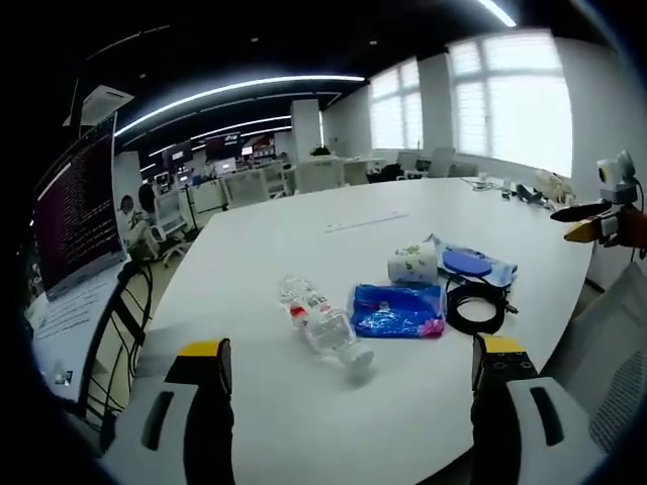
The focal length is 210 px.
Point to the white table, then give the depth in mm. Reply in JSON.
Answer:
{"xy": [303, 243], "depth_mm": 548}

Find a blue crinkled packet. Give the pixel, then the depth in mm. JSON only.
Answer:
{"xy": [396, 308], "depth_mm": 295}

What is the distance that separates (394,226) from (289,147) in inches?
246.72

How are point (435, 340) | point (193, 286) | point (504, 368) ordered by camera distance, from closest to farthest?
1. point (504, 368)
2. point (435, 340)
3. point (193, 286)

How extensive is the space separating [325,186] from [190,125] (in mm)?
5300

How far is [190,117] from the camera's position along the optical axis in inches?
140.48

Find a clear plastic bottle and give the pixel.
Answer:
[326,323]

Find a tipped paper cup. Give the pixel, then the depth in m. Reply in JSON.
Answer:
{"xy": [412, 266], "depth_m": 0.330}

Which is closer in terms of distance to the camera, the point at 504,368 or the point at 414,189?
the point at 504,368

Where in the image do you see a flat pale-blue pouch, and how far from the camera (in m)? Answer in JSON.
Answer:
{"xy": [473, 266], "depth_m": 0.361}

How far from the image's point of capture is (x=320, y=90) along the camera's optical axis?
436.7cm

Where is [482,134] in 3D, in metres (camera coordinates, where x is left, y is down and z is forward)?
(-1.715, -1.432, 1.993)

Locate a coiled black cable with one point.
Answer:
(475, 302)

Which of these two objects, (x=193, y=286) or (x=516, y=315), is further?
(x=193, y=286)

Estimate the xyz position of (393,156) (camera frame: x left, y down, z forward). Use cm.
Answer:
(-94.9, -183.8, 387.5)

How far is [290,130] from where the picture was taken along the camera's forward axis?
562.3 cm

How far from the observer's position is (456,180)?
1.349m

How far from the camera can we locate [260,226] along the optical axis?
2.314 feet

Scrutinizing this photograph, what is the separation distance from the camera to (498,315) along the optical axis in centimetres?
24.7

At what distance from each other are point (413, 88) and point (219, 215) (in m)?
3.626

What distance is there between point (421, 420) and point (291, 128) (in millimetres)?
6752

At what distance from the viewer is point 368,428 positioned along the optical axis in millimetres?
153

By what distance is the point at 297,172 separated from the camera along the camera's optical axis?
194.0 centimetres
